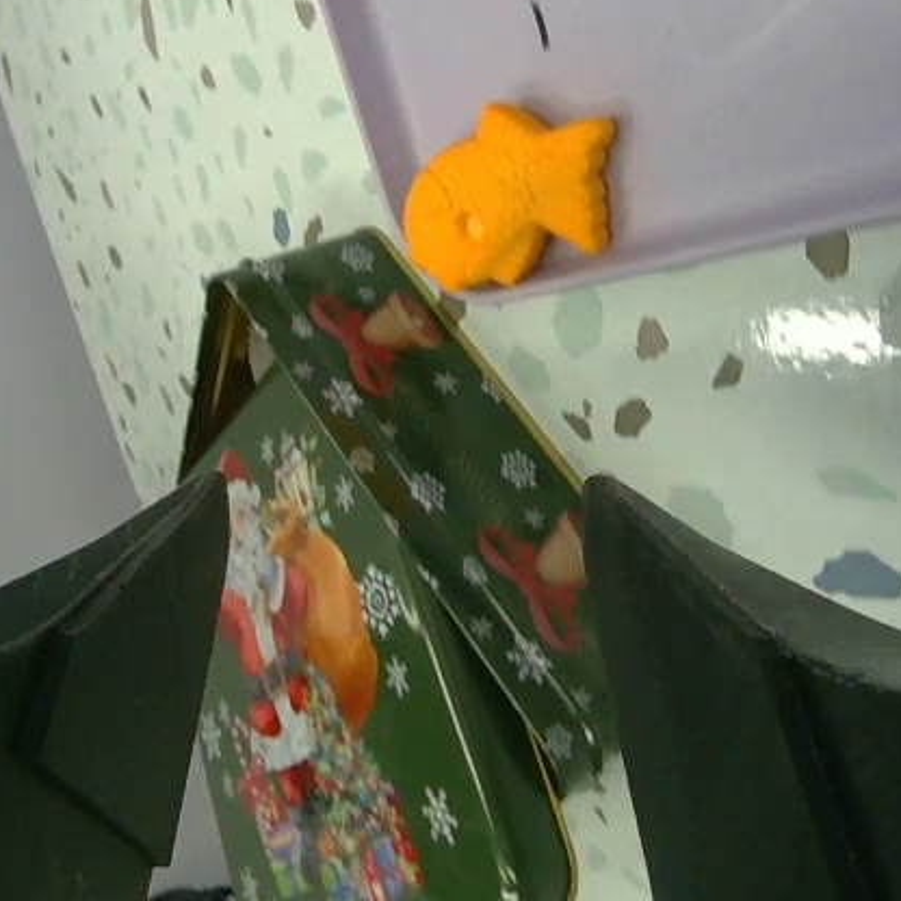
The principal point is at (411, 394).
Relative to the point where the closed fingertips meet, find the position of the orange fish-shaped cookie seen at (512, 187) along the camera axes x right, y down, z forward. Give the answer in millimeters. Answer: (24, -64, 42)
